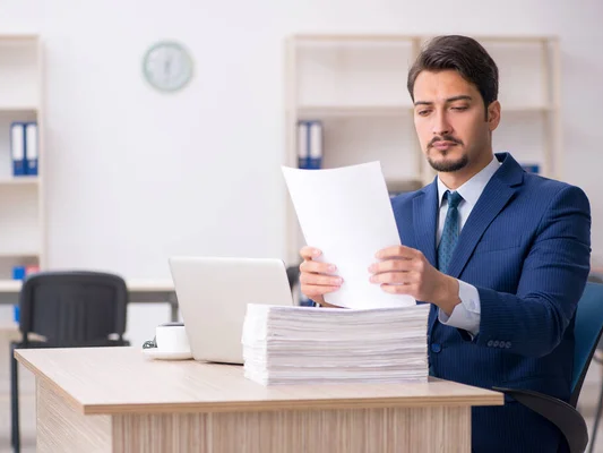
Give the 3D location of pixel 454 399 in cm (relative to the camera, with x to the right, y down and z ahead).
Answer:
(22, 24, 148)

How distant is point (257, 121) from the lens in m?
6.77

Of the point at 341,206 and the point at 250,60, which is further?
the point at 250,60

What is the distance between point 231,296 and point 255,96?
4.97 m

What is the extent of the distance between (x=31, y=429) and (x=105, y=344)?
1.04 meters

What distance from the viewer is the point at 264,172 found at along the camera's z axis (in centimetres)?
677

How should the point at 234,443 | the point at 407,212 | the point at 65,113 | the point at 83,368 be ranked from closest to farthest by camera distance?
the point at 234,443 < the point at 83,368 < the point at 407,212 < the point at 65,113

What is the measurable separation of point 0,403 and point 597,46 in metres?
4.50

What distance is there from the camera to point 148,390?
5.10 ft

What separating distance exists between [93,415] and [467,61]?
99cm

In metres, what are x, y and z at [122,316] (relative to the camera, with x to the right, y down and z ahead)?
(-0.78, 0.39, 4.58)

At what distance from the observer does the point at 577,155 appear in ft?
23.2

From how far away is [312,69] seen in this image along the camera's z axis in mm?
6863

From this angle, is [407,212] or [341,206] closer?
[341,206]

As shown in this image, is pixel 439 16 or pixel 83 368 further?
pixel 439 16

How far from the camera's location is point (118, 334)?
4.61 m

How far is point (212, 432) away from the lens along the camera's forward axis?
1.45 meters

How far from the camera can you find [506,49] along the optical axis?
701cm

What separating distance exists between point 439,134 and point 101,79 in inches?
194

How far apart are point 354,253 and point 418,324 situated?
0.15m

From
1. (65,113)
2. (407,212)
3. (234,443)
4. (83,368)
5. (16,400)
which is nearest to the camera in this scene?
(234,443)

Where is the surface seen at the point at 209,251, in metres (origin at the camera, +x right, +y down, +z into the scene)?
(-0.59, 0.16, 6.68)

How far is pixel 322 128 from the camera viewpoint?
22.5ft
